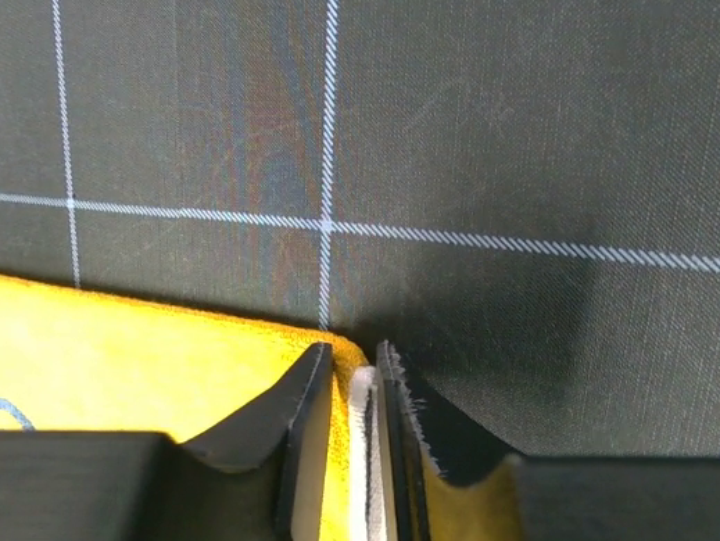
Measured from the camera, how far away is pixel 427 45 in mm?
134

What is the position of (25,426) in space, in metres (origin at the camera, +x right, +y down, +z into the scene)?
(-0.143, 0.067, 0.228)

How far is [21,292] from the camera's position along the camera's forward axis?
8.42 inches

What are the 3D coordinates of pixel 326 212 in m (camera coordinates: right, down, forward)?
(-0.009, -0.016, 0.154)

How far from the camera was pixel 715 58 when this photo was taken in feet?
0.356

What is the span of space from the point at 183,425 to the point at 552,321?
0.128 m

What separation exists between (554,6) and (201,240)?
0.390 ft

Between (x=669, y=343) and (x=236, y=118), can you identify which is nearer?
(x=669, y=343)

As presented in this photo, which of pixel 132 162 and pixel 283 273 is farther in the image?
pixel 132 162

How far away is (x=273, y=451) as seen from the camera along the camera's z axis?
7.2 cm

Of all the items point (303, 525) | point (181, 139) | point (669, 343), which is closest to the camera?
point (303, 525)

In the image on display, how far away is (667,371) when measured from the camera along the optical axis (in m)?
0.120

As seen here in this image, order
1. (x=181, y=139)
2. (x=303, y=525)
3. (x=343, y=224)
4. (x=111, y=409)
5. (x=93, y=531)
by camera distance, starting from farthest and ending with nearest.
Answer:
(x=111, y=409), (x=181, y=139), (x=343, y=224), (x=303, y=525), (x=93, y=531)

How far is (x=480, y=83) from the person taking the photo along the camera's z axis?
130 mm

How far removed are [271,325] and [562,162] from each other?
94 mm

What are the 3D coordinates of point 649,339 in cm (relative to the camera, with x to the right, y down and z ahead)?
(6.6, 1.6, 12.1)

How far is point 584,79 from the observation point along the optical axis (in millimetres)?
120

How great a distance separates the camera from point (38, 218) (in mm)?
211

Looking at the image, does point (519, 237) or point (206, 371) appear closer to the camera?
point (519, 237)

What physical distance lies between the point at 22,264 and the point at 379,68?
0.171 meters

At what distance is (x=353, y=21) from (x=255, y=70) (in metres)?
0.032

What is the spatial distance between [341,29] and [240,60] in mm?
33

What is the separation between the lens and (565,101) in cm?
12.2
